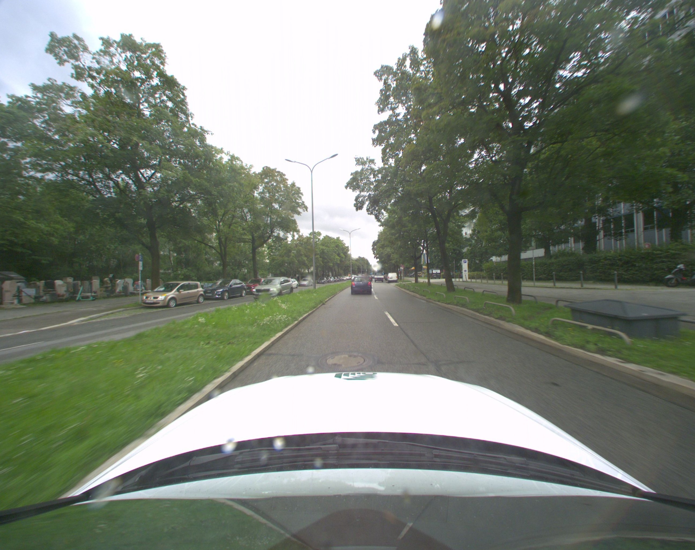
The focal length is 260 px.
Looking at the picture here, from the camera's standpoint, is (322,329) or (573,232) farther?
(573,232)

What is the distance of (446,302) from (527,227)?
471 centimetres

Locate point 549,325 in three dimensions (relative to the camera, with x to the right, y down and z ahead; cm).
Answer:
(477, 123, 629)

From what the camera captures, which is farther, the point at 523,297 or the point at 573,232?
the point at 573,232

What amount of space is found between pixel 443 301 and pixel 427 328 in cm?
709

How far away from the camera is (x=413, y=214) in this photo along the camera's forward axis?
18648mm

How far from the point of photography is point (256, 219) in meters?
28.6

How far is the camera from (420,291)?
18.8 meters

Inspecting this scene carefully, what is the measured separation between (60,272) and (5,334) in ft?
101

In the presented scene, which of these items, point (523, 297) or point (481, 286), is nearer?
point (523, 297)

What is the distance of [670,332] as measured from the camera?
4.79 metres

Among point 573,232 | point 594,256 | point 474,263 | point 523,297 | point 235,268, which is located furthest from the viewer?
point 474,263

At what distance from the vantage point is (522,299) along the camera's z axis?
10528 mm

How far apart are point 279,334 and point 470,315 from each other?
6793 mm

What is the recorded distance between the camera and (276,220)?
32.0 m

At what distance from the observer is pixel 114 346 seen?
487 cm

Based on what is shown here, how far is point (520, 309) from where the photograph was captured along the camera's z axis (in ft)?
27.4

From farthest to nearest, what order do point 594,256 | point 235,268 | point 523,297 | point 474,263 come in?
point 474,263 → point 235,268 → point 594,256 → point 523,297

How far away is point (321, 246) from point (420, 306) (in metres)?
51.2

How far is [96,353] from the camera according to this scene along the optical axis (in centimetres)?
435

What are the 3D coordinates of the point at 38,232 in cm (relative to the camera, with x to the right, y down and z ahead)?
(-2589, -329, 2145)

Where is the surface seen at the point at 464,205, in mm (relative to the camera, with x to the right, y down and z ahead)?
(4343, -2591, 10047)

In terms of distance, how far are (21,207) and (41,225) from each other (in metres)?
3.43
